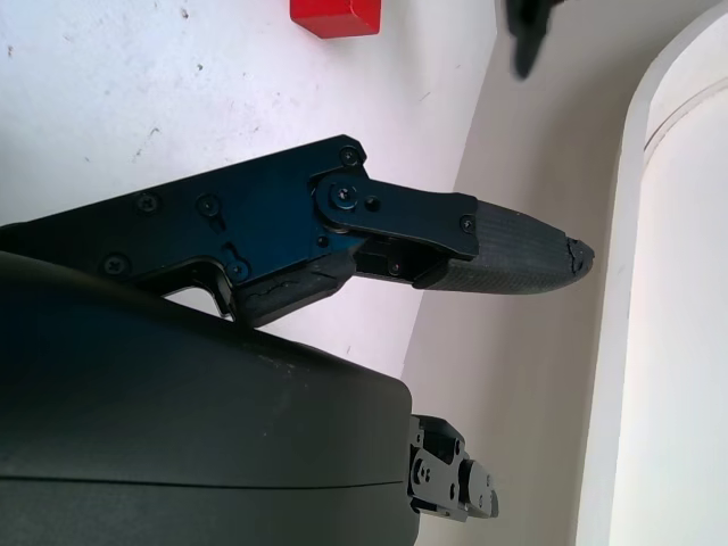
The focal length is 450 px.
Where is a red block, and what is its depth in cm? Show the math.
Location: (338, 17)
Opposite edges: (291, 19), (380, 19)
Size in the image = 380 - 291 = 89 px
Real size ~ 6.5 cm
Distance from the camera = focal length * real size / size in the image = 450 * 6.5 / 89 = 32.9 cm
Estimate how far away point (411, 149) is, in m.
0.576
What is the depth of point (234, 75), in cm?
28.0
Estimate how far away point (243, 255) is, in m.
0.078
